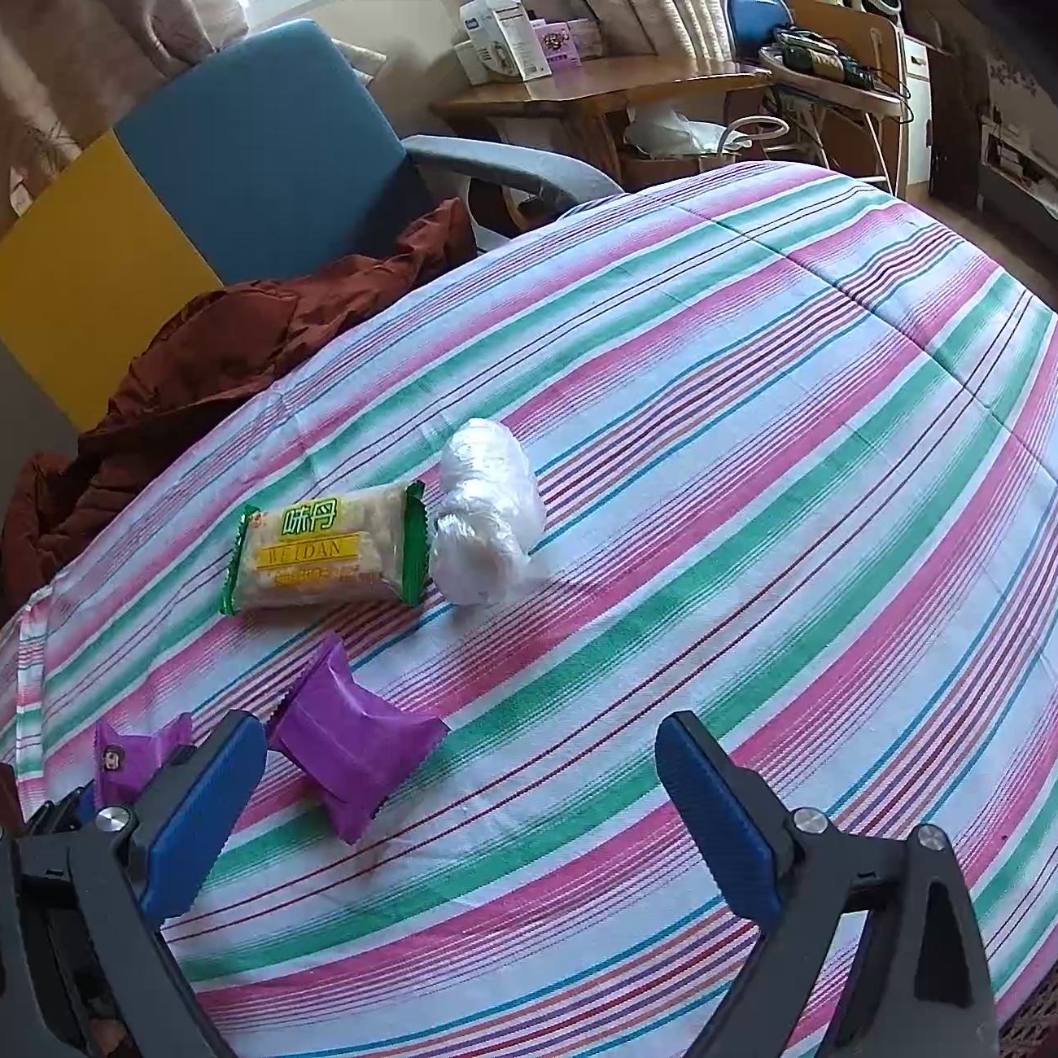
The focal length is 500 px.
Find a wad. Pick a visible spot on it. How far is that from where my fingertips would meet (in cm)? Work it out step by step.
Where the fingertips would meet: at (463, 705), depth ≈ 12.9 cm
Wad: at (486, 513), depth ≈ 17.6 cm
Forward = object depth − fingertip depth = 17.6 − 12.9 = 4.7 cm
Right of the fingertips ≈ 0.8 cm
Down from the fingertips ≈ -5.6 cm
Distance = √(forward² + right² + down²) = √(4.7² + 0.8² + (-5.6)²) = 7.4 cm
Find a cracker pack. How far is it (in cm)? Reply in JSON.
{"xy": [326, 548], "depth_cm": 21.8}
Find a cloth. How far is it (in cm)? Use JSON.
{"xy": [757, 505], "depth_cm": 17.4}
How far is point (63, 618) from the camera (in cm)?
31.9
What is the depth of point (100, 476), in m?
0.41
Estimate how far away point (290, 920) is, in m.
0.16
